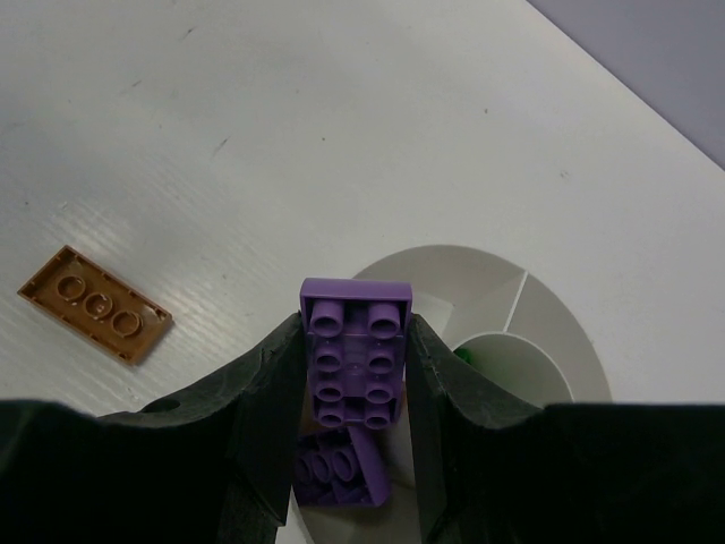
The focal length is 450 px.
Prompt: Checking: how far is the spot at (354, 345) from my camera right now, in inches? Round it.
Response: 5

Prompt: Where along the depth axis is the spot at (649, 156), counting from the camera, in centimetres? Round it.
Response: 40

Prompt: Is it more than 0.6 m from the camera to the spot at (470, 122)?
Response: No.

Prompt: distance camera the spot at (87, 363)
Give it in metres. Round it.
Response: 0.22

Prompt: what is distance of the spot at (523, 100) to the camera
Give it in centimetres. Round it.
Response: 37

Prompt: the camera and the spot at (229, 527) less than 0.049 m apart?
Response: No.

